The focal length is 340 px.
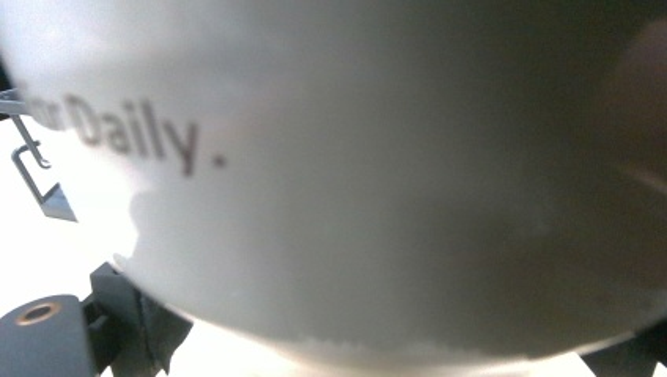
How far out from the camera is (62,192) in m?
0.29

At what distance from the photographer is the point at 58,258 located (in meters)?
0.25

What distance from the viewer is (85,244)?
0.862 feet

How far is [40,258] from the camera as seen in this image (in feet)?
0.82

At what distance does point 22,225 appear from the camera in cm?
28.5

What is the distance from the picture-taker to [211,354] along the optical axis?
18.4cm

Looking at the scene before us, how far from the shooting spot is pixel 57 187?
0.978 ft

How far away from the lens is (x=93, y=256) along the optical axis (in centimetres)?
25.1
